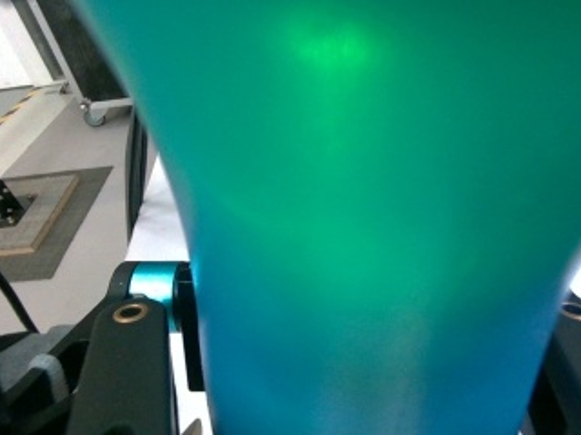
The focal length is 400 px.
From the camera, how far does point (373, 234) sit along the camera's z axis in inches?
1.81

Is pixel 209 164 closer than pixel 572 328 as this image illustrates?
Yes

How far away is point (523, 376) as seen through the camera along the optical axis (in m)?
0.062

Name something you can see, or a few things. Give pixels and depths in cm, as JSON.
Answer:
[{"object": "bottle", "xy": [391, 209], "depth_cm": 4.4}]

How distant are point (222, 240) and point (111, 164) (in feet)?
6.215

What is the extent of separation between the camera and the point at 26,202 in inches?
61.64

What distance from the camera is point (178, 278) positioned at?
89 millimetres

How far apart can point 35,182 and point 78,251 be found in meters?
0.570

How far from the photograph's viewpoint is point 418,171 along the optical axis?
0.137 ft

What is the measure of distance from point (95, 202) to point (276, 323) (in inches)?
66.22

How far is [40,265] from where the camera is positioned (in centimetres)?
131.0

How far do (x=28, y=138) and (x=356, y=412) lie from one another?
2.442 metres

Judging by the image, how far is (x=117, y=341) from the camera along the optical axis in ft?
0.216

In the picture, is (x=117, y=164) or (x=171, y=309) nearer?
(x=171, y=309)

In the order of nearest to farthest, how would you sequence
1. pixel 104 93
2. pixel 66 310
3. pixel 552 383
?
1. pixel 552 383
2. pixel 66 310
3. pixel 104 93

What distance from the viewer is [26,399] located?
63 mm

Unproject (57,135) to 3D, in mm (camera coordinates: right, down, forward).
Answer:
(-1227, -435, 2044)

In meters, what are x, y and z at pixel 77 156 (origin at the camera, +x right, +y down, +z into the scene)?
(-1.009, -0.288, 1.842)
